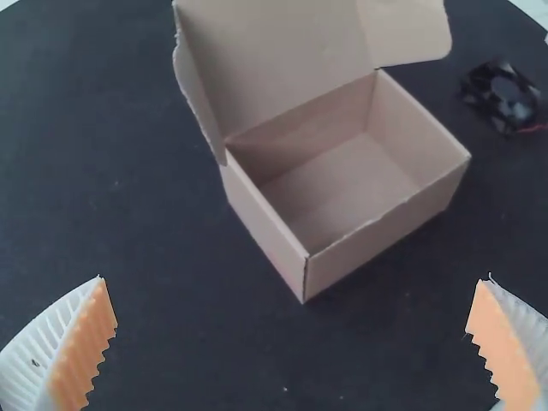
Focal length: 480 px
camera-to-point at 16,55 distance (centimeters): 59.1
lens-to-point at 305,329 distance (centimeters): 39.0
the point at 454,78 z-depth (centimeters): 55.8
the point at 412,375 ↔ the point at 151,251 distance (centimeters): 26.1
extra camera distance the point at 43,154 compared to the point at 412,375 (centimeters): 11.4
distance from camera to the point at 151,251 (centimeters): 42.4
the point at 134,171 distance to camera (centimeters): 47.1
